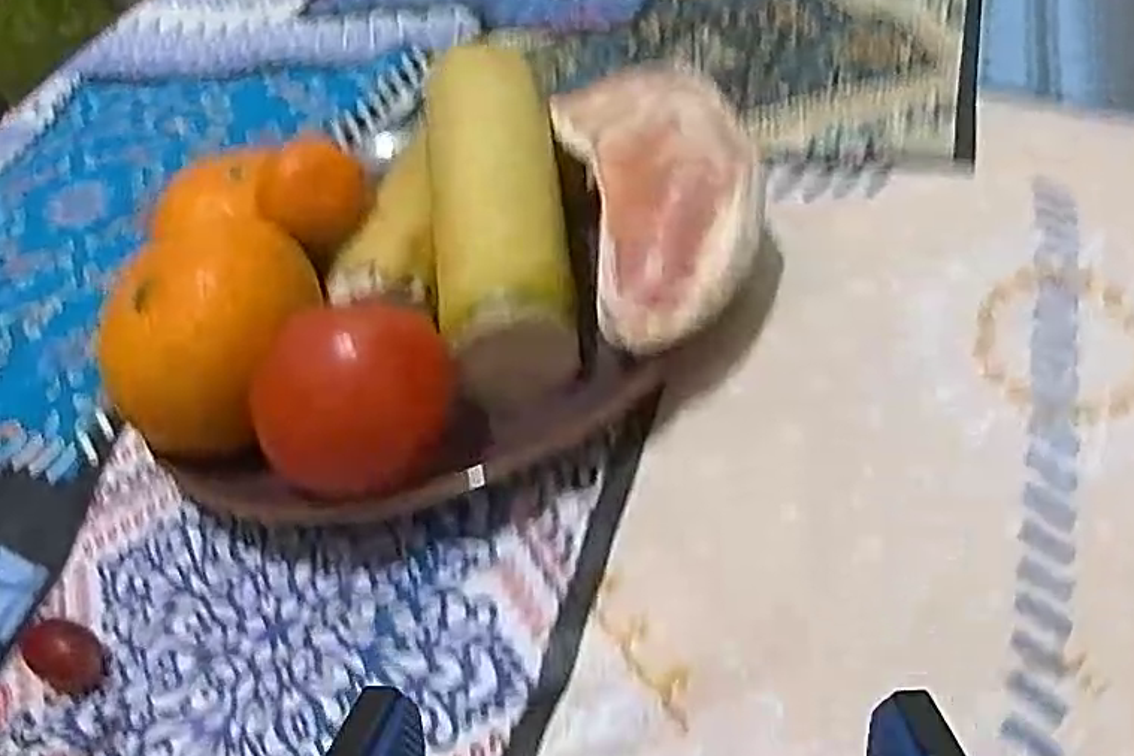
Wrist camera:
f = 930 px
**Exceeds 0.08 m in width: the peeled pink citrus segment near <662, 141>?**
No

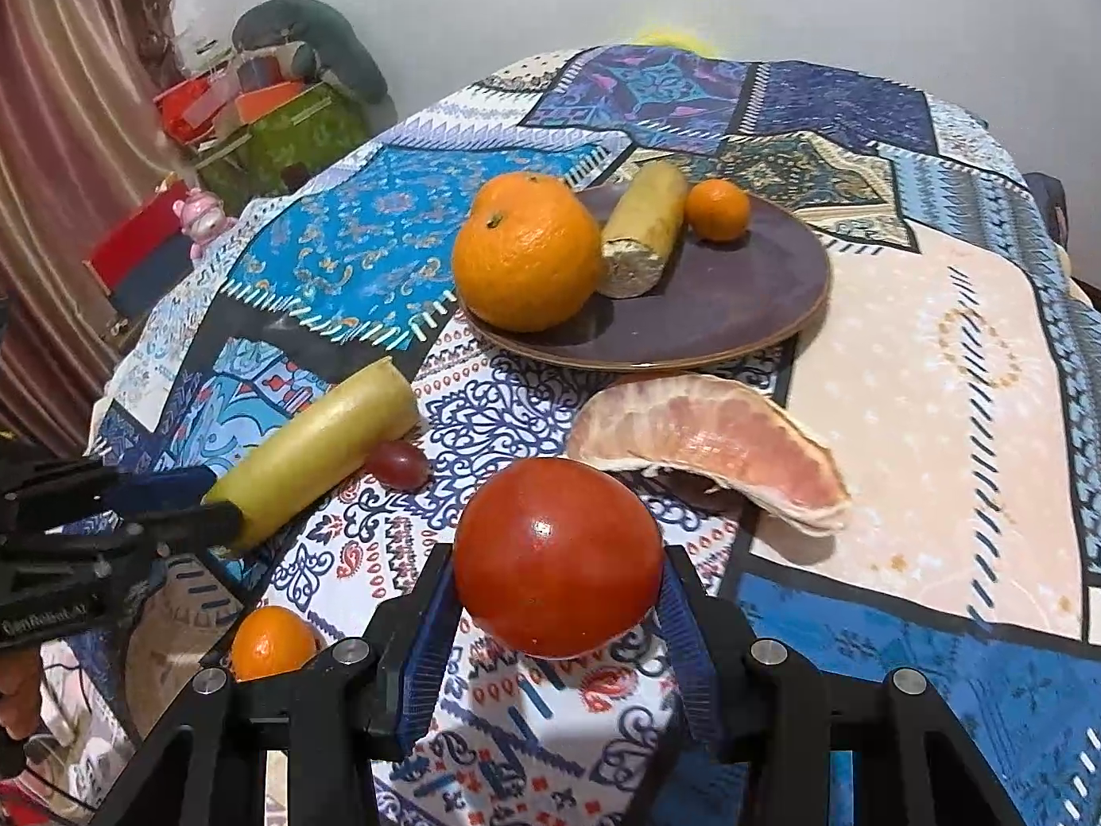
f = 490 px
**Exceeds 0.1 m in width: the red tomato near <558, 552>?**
No

